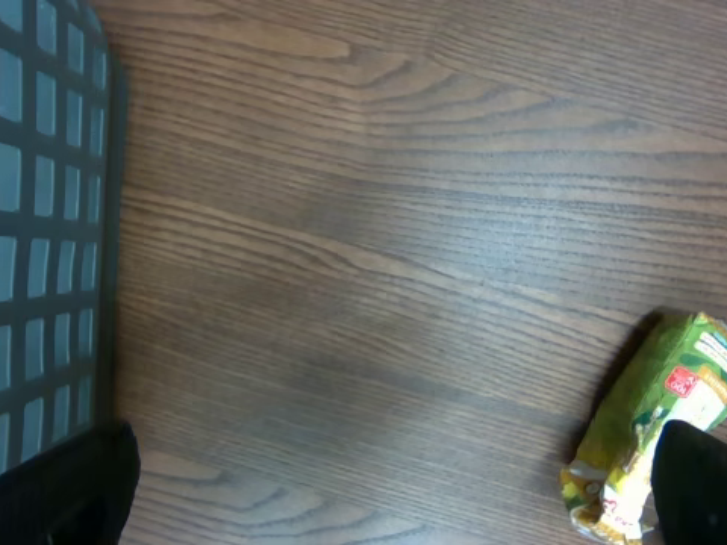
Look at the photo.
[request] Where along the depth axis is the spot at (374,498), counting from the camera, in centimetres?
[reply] 31.5 centimetres
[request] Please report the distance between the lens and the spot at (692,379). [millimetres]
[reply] 254 millimetres
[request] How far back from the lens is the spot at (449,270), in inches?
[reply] 12.2 inches
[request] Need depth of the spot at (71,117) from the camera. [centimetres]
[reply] 24.9 centimetres
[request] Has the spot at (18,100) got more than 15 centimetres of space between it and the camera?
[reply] yep
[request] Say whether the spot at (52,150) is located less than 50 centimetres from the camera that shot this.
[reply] yep
